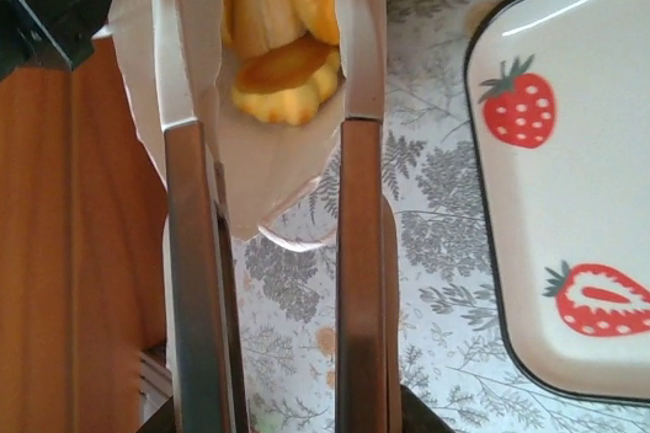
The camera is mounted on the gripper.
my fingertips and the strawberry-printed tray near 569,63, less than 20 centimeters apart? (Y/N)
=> N
